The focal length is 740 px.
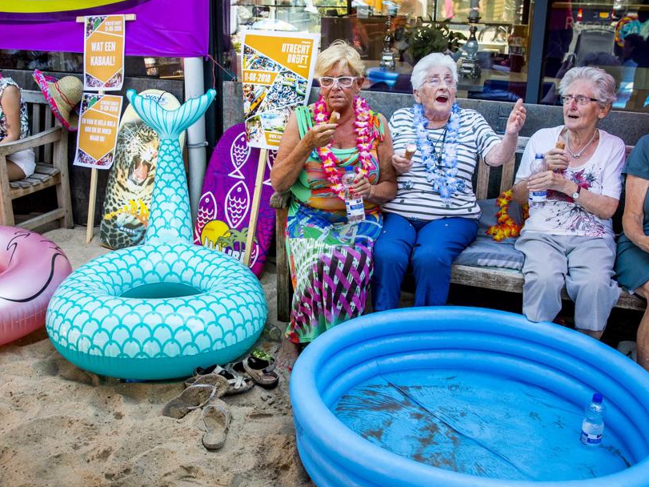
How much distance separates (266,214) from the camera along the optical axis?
479cm

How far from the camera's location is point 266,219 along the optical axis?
4779 millimetres

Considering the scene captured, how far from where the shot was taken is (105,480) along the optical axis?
9.16ft

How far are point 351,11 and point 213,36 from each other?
99 centimetres

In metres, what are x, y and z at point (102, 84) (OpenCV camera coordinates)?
(-1.62, -1.16, 5.28)

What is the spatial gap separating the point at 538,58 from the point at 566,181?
4.75 ft

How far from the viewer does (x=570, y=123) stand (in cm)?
358

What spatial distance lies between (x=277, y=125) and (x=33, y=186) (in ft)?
6.35

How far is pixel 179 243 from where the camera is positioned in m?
4.07

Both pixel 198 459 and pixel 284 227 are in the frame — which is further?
pixel 284 227

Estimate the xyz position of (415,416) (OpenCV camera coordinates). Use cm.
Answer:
(39, 74, 317)

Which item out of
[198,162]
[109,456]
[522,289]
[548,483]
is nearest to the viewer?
[548,483]

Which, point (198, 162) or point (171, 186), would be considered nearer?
point (171, 186)

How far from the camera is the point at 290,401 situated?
342 centimetres

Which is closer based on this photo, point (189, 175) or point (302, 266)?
point (302, 266)

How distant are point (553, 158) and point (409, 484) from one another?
1.76 metres

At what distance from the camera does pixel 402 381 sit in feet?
11.4

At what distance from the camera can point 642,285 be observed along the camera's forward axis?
333 centimetres

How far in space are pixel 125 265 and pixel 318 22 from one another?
238 centimetres

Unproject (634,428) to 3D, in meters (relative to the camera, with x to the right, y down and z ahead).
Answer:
(1.23, 0.73, 2.98)

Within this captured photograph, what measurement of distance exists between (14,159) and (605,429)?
167 inches

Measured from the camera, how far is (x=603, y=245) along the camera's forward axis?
3.53 m

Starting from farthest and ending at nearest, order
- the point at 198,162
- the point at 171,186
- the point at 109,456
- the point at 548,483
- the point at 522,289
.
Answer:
the point at 198,162 > the point at 171,186 > the point at 522,289 > the point at 109,456 > the point at 548,483
